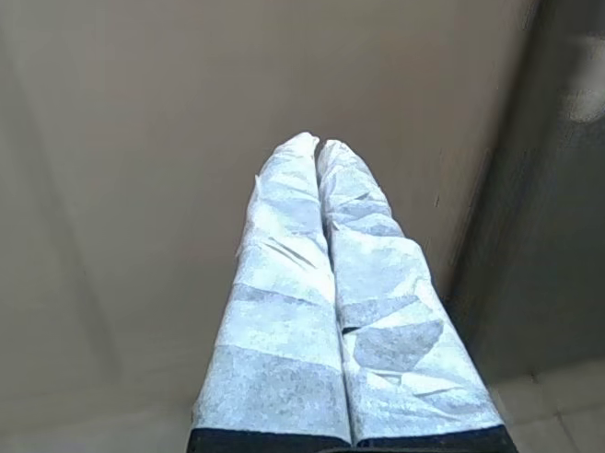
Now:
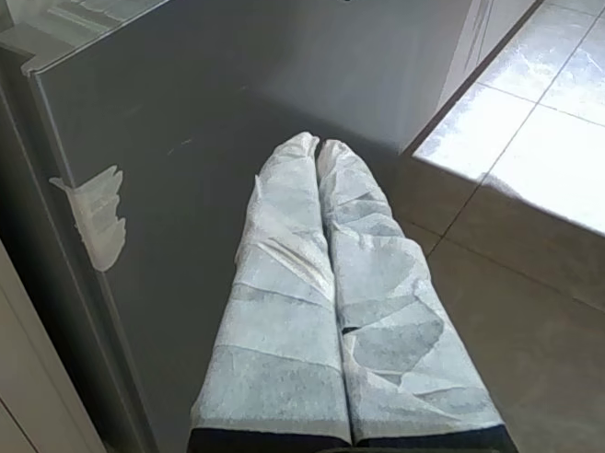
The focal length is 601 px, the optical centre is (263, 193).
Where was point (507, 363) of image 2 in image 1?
out of view
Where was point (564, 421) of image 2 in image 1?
out of view
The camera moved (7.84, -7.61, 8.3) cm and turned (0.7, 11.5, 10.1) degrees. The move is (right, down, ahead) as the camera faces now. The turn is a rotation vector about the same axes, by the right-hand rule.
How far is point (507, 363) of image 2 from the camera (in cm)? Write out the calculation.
In image 1: out of view, so can't triangulate
Depth by eye: about 112.0 cm
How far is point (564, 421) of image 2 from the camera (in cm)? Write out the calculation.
In image 1: out of view, so can't triangulate
Depth by eye: about 104.0 cm
